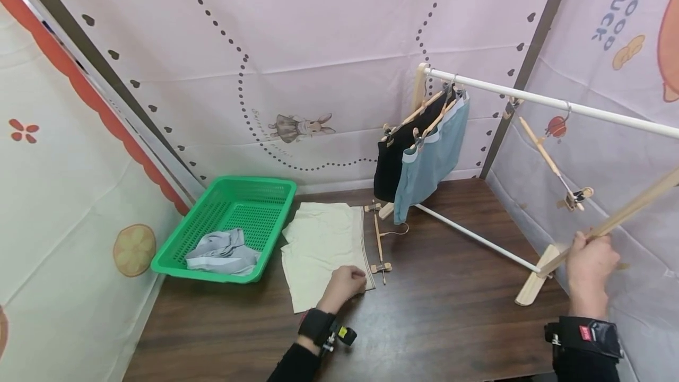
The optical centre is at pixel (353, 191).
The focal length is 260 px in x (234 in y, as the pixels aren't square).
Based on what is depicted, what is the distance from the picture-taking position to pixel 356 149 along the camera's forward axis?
0.776 meters

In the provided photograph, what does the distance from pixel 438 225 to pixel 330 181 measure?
0.374 meters

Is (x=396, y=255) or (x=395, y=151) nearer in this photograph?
(x=395, y=151)

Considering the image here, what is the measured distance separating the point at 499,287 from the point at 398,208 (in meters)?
0.333

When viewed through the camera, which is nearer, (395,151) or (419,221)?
(395,151)

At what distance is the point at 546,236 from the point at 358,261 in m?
0.513

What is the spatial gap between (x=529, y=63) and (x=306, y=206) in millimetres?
730

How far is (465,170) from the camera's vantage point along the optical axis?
0.886 m

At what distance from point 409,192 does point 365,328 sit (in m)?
0.351

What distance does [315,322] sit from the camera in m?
0.470

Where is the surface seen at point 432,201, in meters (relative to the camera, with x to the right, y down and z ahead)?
(0.262, 0.037, 0.856)

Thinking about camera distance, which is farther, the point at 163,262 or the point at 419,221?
the point at 419,221

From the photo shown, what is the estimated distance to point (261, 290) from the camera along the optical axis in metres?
0.643

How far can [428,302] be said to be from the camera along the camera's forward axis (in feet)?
2.017

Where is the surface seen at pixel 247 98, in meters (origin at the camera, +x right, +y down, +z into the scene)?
(-0.251, -0.246, 0.614)

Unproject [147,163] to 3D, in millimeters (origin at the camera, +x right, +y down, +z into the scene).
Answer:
(-534, -81, 672)

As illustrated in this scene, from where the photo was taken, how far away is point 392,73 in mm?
629

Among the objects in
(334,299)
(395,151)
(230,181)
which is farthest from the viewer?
(230,181)

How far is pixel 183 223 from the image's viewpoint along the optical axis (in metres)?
0.692

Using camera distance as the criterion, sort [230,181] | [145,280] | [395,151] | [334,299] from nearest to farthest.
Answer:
[334,299] → [395,151] → [145,280] → [230,181]

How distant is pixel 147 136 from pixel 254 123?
0.889 ft

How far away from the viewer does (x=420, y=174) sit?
1.876 ft

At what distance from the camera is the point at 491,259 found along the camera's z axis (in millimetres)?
669
